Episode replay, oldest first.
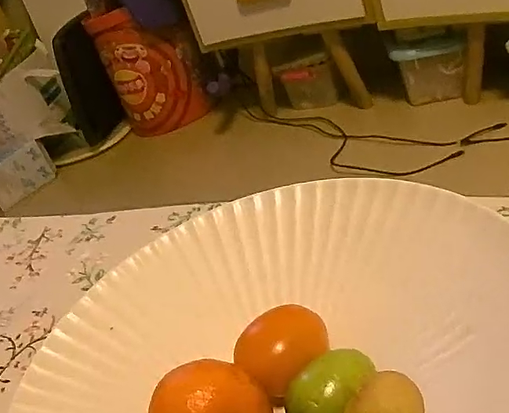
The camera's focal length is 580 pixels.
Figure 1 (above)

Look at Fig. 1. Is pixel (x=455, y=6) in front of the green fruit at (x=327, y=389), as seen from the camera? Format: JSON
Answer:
{"estimate": false}
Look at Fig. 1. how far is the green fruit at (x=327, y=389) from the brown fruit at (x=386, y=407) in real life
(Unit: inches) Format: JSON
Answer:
{"estimate_in": 1.0}
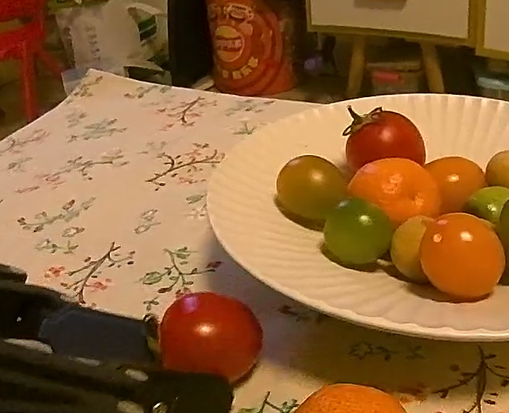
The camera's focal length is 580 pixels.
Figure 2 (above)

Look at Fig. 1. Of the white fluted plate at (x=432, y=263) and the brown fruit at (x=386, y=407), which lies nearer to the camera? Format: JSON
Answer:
{"estimate": "brown fruit"}
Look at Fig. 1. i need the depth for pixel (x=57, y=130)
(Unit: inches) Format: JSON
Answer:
{"estimate_in": 60.4}
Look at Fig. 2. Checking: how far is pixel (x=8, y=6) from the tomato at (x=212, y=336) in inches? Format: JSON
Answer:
{"estimate_in": 69.0}
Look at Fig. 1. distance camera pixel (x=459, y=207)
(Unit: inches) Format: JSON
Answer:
{"estimate_in": 8.4}
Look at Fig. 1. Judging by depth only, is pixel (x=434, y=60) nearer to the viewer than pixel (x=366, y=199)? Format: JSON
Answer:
{"estimate": false}
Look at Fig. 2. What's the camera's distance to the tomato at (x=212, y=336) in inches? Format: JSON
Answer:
{"estimate_in": 7.5}
